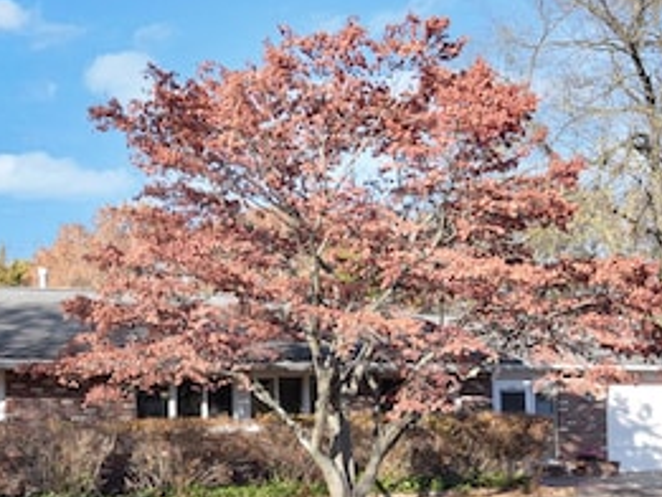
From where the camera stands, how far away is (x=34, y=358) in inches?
645

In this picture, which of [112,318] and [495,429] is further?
[495,429]

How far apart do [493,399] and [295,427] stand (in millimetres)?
7885

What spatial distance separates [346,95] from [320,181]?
996 millimetres

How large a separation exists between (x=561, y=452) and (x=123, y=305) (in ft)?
37.6

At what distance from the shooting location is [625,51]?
32627 mm

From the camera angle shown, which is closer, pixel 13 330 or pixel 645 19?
pixel 13 330

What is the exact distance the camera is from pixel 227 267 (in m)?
12.8

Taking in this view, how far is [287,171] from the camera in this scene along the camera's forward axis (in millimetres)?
12783

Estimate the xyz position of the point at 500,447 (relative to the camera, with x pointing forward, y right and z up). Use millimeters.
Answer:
(18664, 2731, -3270)

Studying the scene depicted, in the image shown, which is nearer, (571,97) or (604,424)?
(604,424)

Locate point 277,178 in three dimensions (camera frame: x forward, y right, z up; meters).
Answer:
(12.78, -0.62, 0.80)

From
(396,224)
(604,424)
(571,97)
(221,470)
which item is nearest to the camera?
(396,224)

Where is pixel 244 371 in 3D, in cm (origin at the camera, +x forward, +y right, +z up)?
(1574, -123, -175)

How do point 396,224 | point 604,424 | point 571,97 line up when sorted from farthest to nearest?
point 571,97
point 604,424
point 396,224

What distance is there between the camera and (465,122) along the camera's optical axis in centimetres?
1203

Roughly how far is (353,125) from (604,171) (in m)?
19.4

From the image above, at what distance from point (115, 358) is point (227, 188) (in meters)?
2.55

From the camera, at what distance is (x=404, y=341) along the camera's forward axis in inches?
522

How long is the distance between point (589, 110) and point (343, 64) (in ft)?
66.0

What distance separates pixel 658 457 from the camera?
23.2 metres

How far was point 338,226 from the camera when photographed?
500 inches

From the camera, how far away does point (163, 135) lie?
13.0 metres
